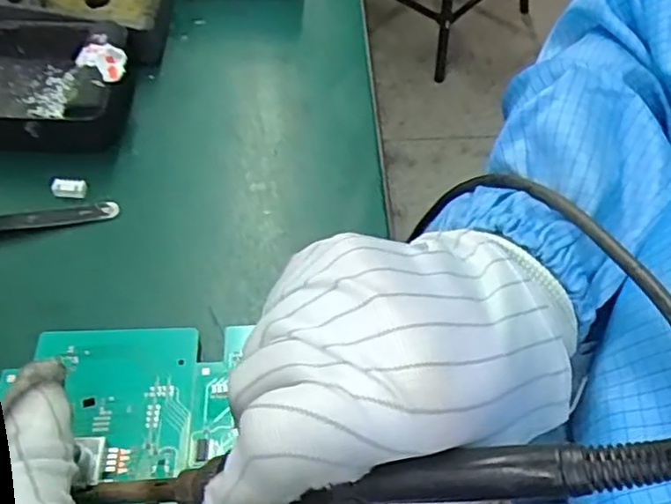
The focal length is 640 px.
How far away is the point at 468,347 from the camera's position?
0.581ft

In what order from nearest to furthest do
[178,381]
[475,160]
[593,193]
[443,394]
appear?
[443,394] → [593,193] → [178,381] → [475,160]

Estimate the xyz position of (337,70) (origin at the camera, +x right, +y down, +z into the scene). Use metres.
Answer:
(0.001, -0.114, 0.403)

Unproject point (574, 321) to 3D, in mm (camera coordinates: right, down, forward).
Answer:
(84, 24, 225)

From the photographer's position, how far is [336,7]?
1.495 ft

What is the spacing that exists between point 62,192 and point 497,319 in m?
0.248

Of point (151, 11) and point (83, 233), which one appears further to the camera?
point (151, 11)

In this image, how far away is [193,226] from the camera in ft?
1.096

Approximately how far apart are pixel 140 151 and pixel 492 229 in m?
0.216

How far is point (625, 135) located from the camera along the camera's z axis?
0.264m

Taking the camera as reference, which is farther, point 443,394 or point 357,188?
point 357,188

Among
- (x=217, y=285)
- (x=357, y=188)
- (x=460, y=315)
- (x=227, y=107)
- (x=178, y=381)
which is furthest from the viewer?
(x=227, y=107)

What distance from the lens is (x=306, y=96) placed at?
391 millimetres

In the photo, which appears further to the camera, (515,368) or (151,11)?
(151,11)

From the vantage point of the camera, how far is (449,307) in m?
0.188

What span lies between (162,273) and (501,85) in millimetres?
1354

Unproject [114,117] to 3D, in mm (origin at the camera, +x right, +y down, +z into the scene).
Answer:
(-120, -73, 348)

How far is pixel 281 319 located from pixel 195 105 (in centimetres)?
23.3

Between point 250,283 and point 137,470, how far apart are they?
0.100 m

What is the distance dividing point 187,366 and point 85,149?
5.93 inches

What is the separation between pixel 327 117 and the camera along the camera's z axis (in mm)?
381

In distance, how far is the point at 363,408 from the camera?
16.0 cm

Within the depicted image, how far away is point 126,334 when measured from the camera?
11.36 inches
